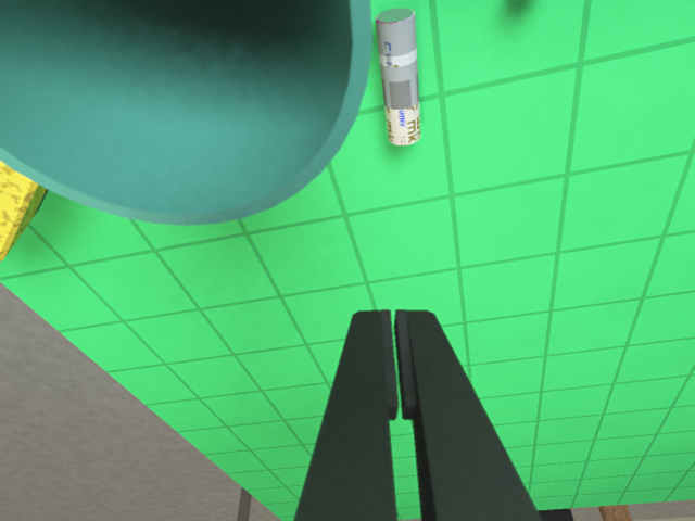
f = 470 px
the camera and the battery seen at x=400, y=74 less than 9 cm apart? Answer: no
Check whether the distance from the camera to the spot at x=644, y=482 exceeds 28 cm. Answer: yes
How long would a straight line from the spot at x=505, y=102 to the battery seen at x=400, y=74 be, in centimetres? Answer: 5.3 cm
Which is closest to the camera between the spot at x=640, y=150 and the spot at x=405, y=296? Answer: the spot at x=640, y=150
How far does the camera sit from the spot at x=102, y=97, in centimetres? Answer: 10.6 cm
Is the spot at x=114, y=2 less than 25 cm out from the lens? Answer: yes
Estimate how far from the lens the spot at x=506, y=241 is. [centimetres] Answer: 25.8 cm
